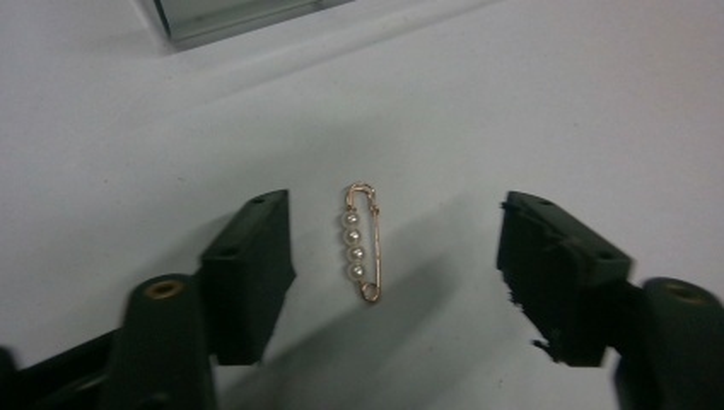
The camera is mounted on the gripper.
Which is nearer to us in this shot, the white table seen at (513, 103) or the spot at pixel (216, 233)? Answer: The spot at pixel (216, 233)
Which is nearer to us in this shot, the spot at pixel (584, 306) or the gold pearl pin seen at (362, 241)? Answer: The spot at pixel (584, 306)
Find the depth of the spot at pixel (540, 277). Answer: 7.9 cm
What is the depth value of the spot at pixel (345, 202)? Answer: 12.2 cm
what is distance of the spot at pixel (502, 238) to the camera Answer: 9.6 cm
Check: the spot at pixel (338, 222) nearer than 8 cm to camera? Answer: No
